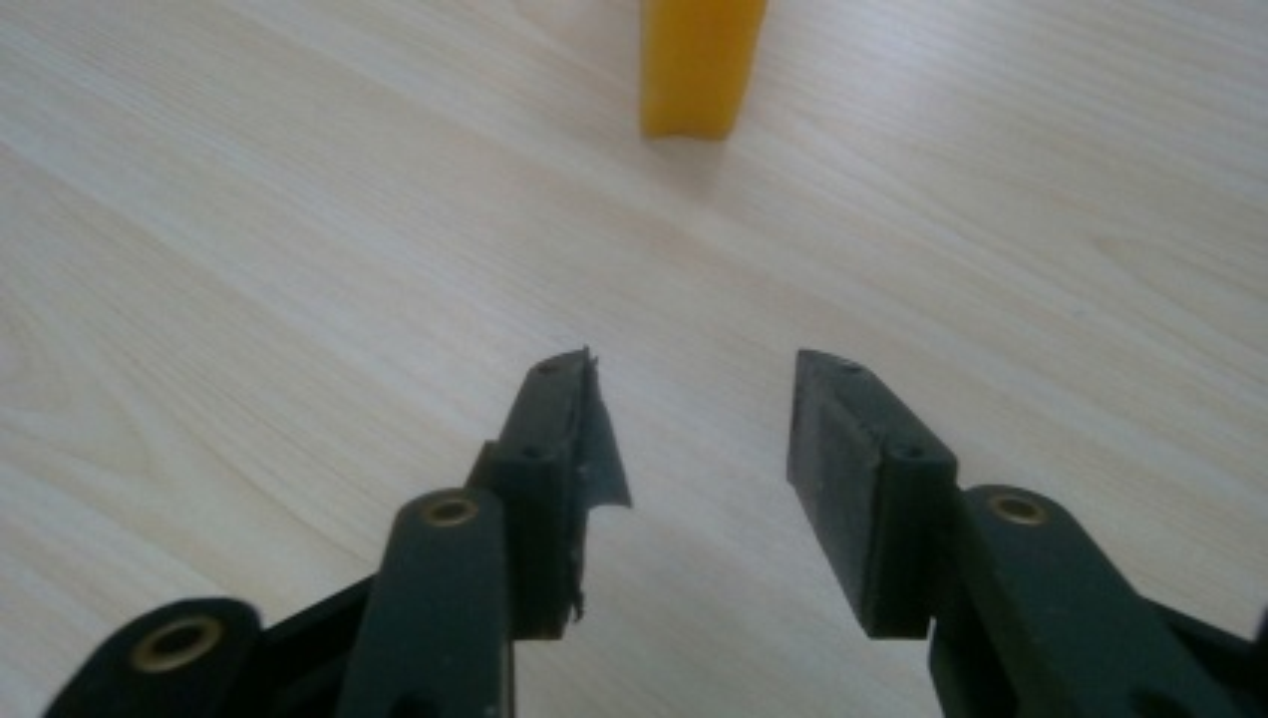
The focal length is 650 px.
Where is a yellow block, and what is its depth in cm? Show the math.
Position in the image: (698, 31)
Edges: (645, 67), (750, 70)
Span in pixels = √((750 − 645)² + (70 − 67)²) = 105 px
Real span ≈ 2.8 cm
Distance from the camera = focal length × real span ÷ span in pixels = 650 × 2.8 ÷ 105 = 17.3 cm
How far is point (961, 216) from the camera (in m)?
0.193
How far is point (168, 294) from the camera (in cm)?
17.3
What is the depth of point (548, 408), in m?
0.085
